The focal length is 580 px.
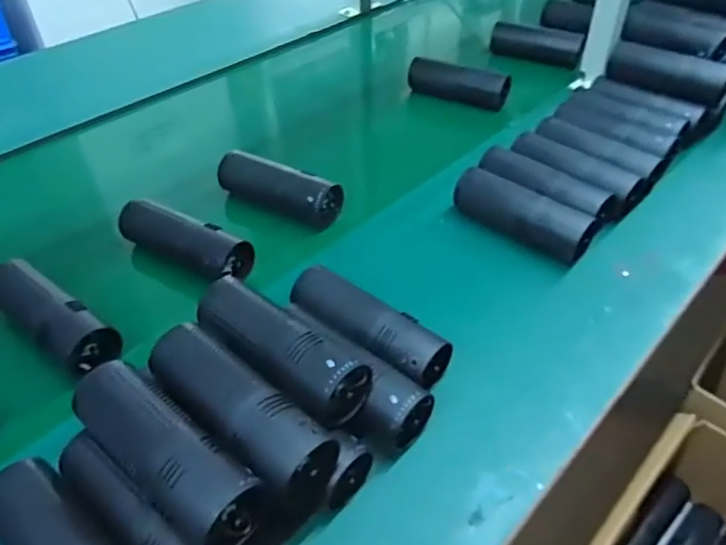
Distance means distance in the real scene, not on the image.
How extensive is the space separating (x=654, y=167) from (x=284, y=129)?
1785mm

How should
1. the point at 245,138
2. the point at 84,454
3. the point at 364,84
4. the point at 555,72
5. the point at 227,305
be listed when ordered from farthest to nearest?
the point at 245,138 > the point at 364,84 > the point at 555,72 > the point at 227,305 > the point at 84,454

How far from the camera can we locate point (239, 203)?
0.793m

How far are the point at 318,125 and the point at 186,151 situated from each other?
495 mm

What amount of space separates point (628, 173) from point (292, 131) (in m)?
1.763

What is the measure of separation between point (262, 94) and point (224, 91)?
0.153m

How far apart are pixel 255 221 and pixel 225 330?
1.116 ft

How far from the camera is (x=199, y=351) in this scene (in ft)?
1.524

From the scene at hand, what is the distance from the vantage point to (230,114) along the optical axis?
7.328ft

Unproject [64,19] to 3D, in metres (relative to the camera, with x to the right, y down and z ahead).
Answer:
(-0.934, -0.791, 1.819)

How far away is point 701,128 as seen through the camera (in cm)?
82.8

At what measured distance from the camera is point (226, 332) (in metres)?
0.484

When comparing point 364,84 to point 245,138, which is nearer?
point 364,84

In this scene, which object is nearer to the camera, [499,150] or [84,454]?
[84,454]

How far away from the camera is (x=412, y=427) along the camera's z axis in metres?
0.480

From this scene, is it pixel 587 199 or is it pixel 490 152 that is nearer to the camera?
pixel 587 199

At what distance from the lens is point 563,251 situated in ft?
2.088

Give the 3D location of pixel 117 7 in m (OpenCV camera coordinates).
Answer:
(-0.782, -0.842, 1.852)

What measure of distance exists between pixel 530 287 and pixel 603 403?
167mm

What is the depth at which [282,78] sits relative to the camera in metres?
2.235

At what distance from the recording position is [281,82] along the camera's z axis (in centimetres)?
224.8

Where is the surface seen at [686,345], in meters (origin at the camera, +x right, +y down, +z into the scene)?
(0.609, 0.137, 1.096)

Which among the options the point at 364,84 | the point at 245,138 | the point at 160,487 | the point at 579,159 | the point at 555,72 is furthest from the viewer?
the point at 245,138
